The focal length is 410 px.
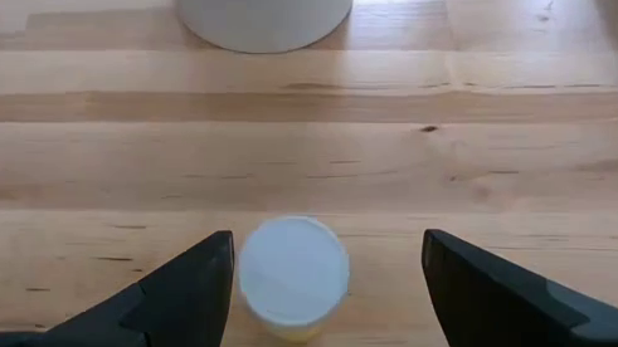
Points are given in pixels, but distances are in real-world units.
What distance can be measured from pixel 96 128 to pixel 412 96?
144 millimetres

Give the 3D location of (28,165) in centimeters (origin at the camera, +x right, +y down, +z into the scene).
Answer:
(-12.3, -0.4, 17.3)

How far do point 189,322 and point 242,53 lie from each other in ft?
0.510

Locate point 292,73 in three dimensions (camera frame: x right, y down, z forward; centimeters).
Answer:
(-0.8, -4.8, 19.4)

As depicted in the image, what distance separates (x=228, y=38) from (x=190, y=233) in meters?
0.098

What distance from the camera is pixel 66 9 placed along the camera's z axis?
0.715 ft

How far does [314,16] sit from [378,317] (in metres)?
0.135

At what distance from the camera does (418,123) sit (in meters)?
0.180

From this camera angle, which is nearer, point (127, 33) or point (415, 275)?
point (415, 275)

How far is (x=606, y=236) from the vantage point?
6.12 inches

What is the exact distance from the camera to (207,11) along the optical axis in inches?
7.37

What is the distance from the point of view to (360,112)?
183mm

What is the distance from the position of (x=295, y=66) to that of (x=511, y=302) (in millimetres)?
152

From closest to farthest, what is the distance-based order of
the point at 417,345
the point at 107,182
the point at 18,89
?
1. the point at 417,345
2. the point at 107,182
3. the point at 18,89

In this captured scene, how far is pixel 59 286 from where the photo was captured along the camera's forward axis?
149 mm

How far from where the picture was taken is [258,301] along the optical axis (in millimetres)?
94

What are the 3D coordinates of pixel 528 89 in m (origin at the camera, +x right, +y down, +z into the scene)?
(0.100, -0.038, 0.188)

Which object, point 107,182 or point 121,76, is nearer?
point 107,182

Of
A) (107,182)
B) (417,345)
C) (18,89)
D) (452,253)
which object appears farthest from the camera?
(18,89)

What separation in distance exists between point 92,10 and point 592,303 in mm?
248

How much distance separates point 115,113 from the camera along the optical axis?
0.607ft

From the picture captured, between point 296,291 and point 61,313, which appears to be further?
point 61,313

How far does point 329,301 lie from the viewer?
0.095 m
